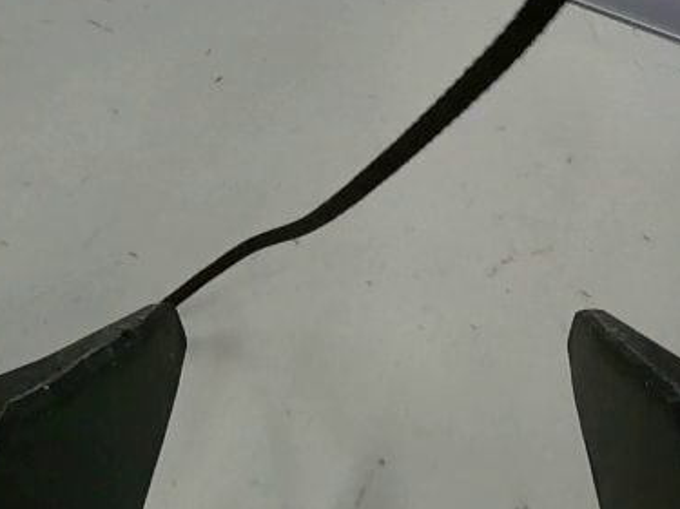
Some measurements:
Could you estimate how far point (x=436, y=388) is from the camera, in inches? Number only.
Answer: 9.9
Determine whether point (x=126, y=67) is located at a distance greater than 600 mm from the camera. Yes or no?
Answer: No
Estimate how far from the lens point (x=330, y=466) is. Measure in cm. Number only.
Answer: 23.0
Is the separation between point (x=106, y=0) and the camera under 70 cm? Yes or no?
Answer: Yes
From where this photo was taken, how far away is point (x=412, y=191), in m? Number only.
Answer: 0.313
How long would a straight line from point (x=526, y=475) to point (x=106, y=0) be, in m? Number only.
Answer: 0.309
